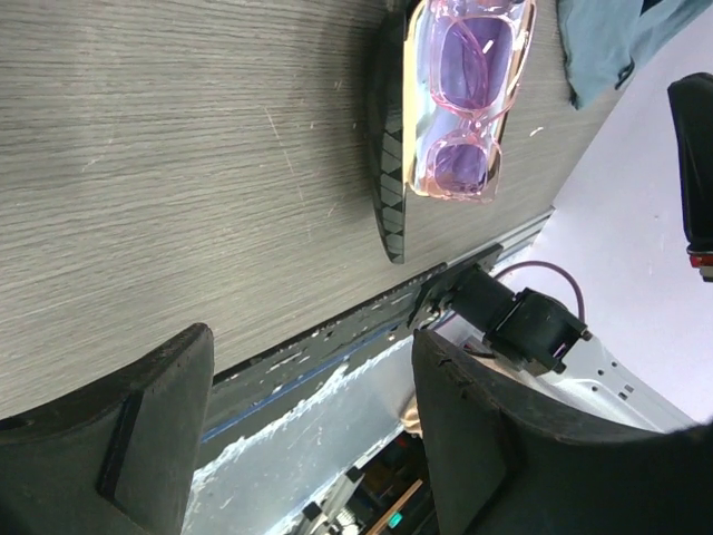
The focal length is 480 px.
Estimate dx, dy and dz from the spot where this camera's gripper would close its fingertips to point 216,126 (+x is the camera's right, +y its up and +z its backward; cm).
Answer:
(-4.2, 7.6, -4.2)

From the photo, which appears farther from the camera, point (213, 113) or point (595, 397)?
point (595, 397)

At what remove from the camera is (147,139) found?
170 mm

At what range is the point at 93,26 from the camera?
0.440ft

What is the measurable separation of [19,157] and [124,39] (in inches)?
1.92

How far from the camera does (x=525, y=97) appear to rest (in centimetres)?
42.7

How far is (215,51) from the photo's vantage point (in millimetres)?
170

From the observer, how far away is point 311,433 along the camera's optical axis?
554mm

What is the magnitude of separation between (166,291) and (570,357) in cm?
45.1

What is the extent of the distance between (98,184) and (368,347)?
0.381m

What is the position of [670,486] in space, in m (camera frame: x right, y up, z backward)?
(0.029, -0.020, -0.047)

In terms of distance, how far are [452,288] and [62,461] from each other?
55.5cm

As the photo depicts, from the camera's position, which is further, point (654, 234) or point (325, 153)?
point (654, 234)

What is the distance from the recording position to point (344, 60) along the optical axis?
225 mm

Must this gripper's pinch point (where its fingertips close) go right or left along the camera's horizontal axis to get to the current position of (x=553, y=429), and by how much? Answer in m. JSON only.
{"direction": "right", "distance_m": 0.041}

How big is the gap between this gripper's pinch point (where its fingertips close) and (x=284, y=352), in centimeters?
23.5

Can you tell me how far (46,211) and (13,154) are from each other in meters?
0.024

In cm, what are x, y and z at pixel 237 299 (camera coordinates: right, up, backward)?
(-7.0, -1.9, -27.8)

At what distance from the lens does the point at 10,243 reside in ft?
0.502

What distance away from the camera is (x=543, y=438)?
63mm

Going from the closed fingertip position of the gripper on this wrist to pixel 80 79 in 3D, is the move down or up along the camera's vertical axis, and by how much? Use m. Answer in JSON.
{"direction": "up", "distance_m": 0.076}

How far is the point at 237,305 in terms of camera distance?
11.13 inches

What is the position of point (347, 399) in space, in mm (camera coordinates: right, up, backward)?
(-13, -159, -579)

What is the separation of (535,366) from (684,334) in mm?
369

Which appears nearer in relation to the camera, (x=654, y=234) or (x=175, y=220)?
(x=175, y=220)

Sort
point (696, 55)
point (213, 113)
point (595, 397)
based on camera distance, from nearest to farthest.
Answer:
point (213, 113), point (595, 397), point (696, 55)

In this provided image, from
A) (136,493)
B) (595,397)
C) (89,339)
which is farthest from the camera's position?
(595,397)
